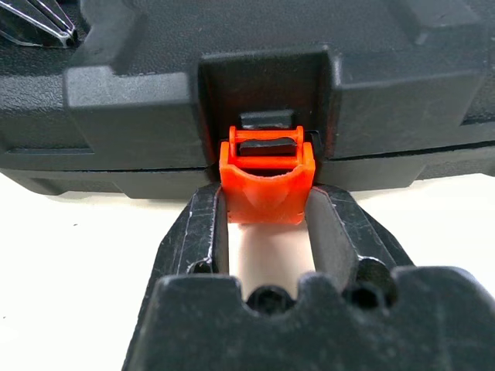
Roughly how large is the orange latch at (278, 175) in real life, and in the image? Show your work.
True span ≈ 2.8 cm
Edges: (220, 175), (313, 175)
Span in pixels = 313 - 220 = 93 px
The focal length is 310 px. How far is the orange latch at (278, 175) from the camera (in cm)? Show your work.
Distance from the camera = focal length * true span / span in pixels = 310 * 2.8 / 93 = 9.3 cm
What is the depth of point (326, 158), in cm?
9.7
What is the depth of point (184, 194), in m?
0.116
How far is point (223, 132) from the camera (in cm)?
10.1
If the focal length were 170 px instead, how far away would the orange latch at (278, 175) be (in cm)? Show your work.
Distance from the camera = focal length * true span / span in pixels = 170 * 2.8 / 93 = 5.1 cm
